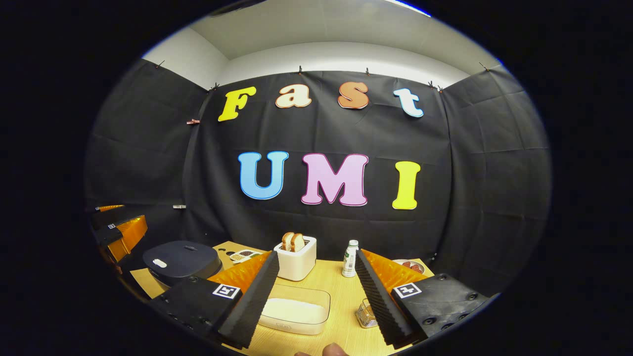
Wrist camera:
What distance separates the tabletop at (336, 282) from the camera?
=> ~54.4 cm
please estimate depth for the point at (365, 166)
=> ~86.7 cm
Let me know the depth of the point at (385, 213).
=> ~83.5 cm
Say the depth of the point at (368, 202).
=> ~84.9 cm
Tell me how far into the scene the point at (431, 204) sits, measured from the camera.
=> ~81.2 cm
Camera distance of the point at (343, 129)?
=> ~89.3 cm
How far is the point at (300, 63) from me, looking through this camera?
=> ~98.1 cm
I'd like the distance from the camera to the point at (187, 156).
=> ~85.0 cm
